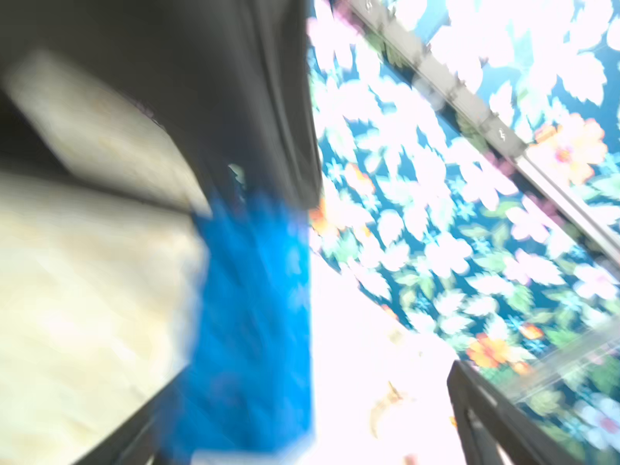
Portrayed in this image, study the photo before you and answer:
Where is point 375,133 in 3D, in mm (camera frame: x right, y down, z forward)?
(130, -182, 502)

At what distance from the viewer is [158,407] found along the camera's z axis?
0.240ft

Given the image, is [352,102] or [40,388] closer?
[40,388]

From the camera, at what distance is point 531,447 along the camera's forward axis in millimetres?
59

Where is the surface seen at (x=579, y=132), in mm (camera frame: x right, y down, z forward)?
(432, -150, 394)

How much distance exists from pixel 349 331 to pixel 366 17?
1.712ft

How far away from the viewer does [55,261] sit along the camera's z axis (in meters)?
0.27

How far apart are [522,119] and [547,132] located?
45 mm

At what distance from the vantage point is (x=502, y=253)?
51.5cm

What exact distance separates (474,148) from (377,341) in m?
0.40

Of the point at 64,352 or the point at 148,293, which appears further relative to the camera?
the point at 148,293

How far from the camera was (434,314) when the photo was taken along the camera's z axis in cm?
60.8

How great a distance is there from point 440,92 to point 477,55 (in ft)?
0.22

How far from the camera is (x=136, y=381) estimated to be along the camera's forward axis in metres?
0.24

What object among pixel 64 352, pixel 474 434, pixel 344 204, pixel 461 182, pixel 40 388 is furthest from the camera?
pixel 344 204

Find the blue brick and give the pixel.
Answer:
(254, 314)

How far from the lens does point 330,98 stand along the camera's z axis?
1.653 ft

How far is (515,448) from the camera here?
0.06 m
